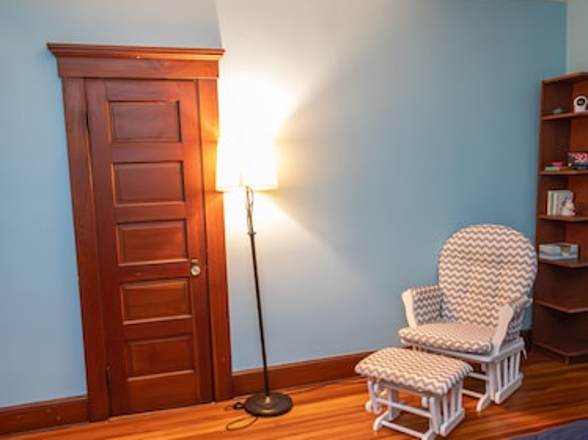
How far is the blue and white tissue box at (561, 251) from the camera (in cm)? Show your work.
Endpoints: (538, 251), (579, 251)
Real size: about 30.3 cm
Size in pixels = 579 - 538 = 41 px
Focal length: about 480 px
Distance = focal length * real size / size in pixels = 480 * 30.3 / 41 = 354.7 cm
